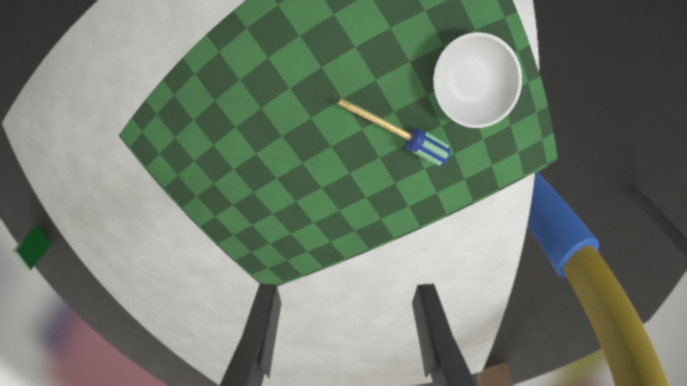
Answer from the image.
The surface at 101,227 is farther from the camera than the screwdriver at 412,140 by 11.4 cm.
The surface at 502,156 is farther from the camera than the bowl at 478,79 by 4.6 cm.
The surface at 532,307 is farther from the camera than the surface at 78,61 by 156.3 cm.
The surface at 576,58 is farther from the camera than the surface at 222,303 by 37.9 cm.
